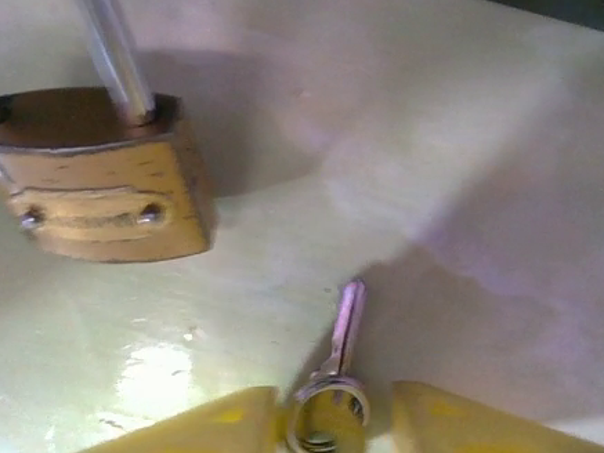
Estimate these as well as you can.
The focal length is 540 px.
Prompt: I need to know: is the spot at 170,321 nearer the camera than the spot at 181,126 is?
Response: nope

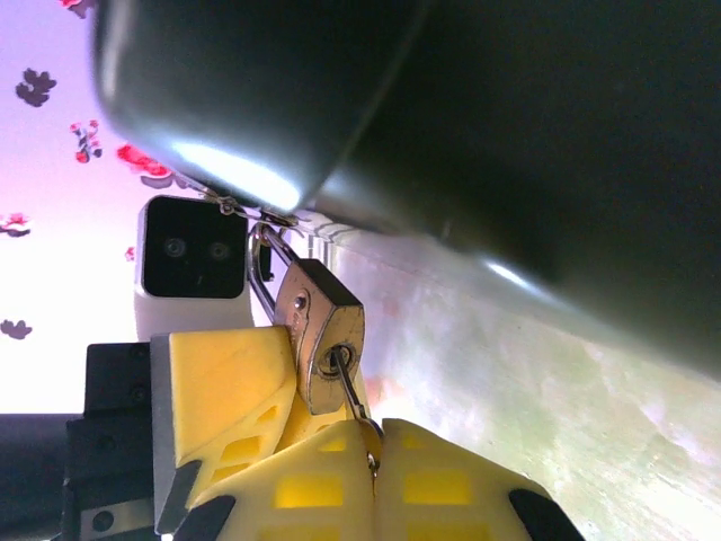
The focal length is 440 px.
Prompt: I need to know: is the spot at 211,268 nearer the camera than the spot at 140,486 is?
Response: nope

